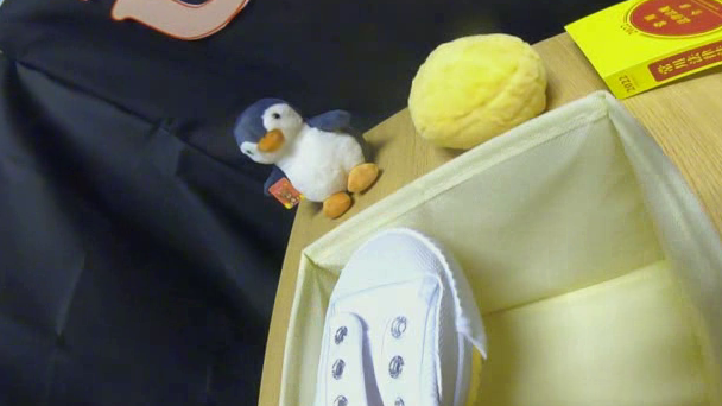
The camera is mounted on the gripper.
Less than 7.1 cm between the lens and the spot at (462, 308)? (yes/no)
no
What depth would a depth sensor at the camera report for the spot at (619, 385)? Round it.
18 cm
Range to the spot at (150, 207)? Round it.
87 cm
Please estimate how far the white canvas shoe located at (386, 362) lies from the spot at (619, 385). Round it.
16 cm
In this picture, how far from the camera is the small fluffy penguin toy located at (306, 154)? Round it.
55 cm
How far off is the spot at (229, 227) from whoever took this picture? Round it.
97 cm
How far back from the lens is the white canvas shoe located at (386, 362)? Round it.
14 cm
